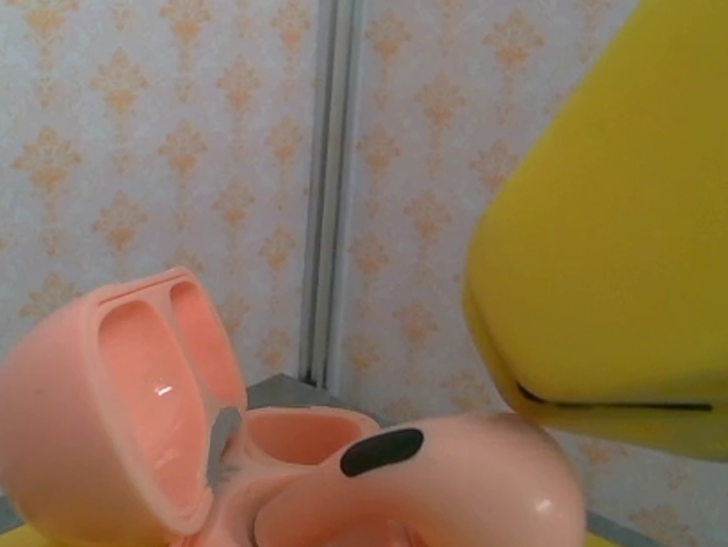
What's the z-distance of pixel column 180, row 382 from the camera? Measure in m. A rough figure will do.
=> Approximately 0.08 meters.
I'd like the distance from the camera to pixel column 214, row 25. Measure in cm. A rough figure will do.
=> Its depth is about 65 centimeters.
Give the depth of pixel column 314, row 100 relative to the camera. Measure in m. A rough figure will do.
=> About 0.79 meters.
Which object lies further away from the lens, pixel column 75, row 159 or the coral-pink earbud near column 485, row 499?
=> My answer is pixel column 75, row 159.
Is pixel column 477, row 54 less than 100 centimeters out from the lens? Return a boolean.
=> true
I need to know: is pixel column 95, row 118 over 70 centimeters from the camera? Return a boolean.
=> false
